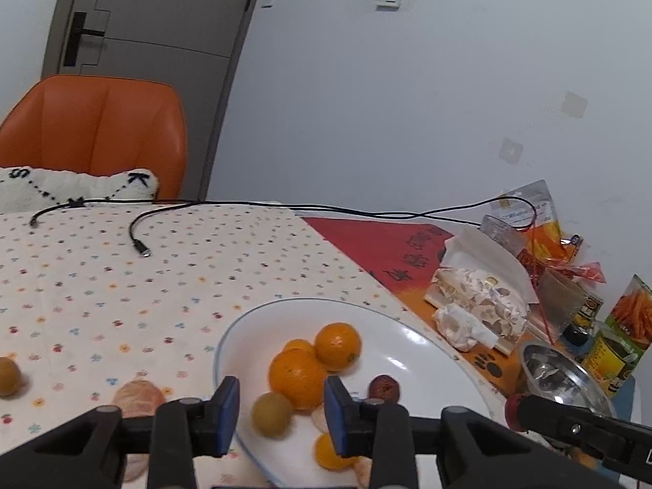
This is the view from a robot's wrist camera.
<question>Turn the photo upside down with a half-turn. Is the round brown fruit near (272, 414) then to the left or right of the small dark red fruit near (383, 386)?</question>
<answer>right</answer>
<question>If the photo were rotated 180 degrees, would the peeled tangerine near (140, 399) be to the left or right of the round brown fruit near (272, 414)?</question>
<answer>right</answer>
